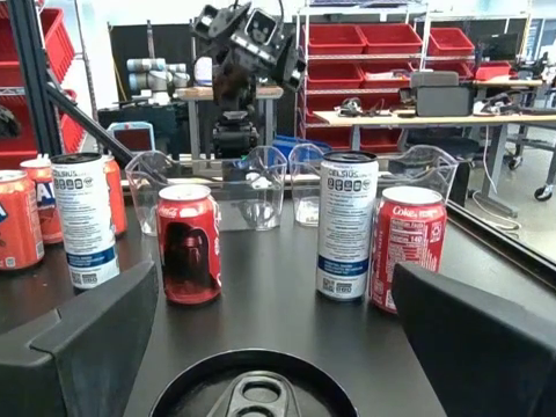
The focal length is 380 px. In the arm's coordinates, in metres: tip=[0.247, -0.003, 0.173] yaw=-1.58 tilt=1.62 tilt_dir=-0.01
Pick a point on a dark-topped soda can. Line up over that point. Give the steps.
Dark-topped soda can: pixel (242, 393)
Going straight down, the gripper lands: below the image
Gap right in the image ≈ -0.011 m
Gap up in the image ≈ -0.014 m (as if seen from straight overhead; perspective puts the point's pixel above the landing spot)
Image right, in the arm's axes = (cos(yaw), sin(yaw)) = (cos(-1.58), sin(-1.58)) = (-0.009, -1.000)
Image up, in the arm's axes = (-sin(yaw), cos(yaw)) = (1.000, -0.009)
Move = gap right × image right + gap up × image up = -0.011 × (-0.009, -1.000) + (-0.014) × (1.000, -0.009) = (-0.014, 0.011) m
New position = tip + move = (0.247, -0.003) + (-0.014, 0.011) = (0.233, 0.008) m
Distance to move = √((-0.014)² + 0.011²) = 0.018 m
Lined up already (within 0.02 m)? 0.018 < 0.02, so yes
